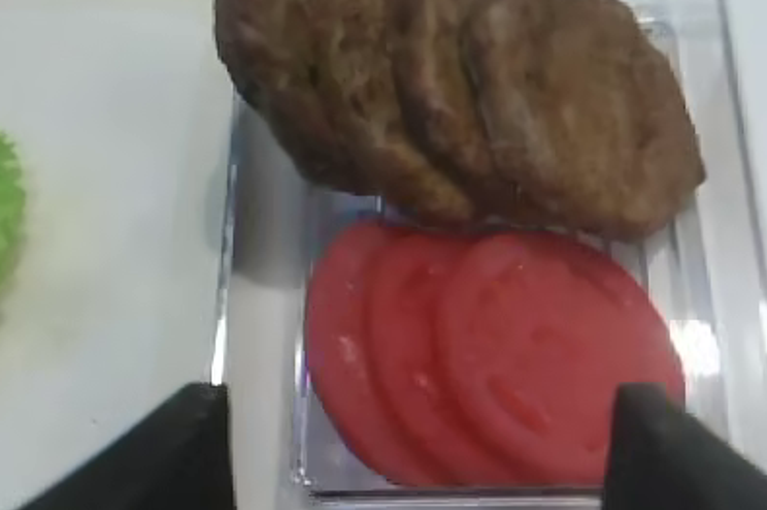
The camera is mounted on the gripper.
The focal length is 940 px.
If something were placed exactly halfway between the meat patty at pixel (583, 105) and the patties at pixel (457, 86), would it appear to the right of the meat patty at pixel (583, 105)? no
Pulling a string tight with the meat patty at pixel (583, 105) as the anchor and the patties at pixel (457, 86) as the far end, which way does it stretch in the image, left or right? left
